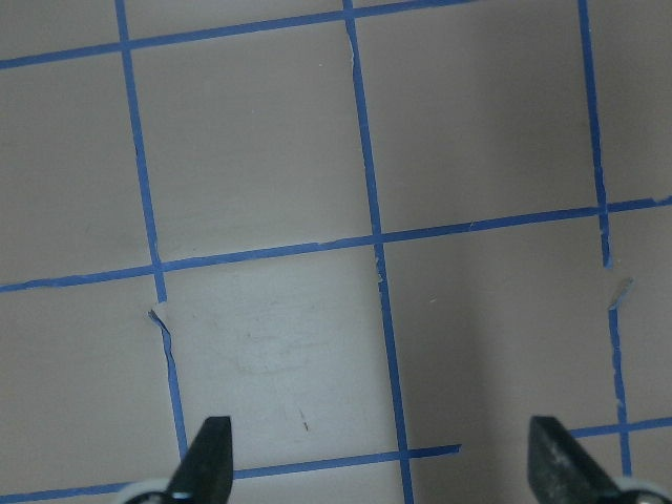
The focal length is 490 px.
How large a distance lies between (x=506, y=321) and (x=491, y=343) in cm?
2.9

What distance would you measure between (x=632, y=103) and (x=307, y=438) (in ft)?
1.64

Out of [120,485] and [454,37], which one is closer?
[454,37]

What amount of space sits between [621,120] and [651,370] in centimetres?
27.1

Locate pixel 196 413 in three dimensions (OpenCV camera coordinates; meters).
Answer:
(-0.158, 0.179, 0.535)

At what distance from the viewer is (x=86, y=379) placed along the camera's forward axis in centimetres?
53.5

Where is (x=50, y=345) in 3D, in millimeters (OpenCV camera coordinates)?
(-319, 104, 533)

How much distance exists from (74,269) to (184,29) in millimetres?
283

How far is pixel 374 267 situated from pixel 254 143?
0.18 metres

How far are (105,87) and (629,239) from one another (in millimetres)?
582

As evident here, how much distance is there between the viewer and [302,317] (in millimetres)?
528

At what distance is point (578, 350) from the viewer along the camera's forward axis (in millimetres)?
526

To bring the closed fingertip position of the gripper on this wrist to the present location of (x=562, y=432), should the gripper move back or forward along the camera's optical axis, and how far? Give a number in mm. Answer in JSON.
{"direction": "back", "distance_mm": 28}

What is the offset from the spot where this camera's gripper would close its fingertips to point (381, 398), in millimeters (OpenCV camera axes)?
(33, 103, 371)

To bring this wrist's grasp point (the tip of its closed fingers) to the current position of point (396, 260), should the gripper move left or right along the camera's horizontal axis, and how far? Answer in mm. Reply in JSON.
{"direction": "right", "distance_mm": 48}

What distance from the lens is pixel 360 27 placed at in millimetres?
510

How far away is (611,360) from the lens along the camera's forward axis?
52.6 cm

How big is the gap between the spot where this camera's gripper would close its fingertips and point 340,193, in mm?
378

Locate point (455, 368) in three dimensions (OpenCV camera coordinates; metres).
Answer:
(0.125, 0.127, 0.528)

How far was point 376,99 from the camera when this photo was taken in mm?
513

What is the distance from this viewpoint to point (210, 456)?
124 mm

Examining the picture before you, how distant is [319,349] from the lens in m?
0.53

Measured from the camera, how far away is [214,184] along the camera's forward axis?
1.708 ft
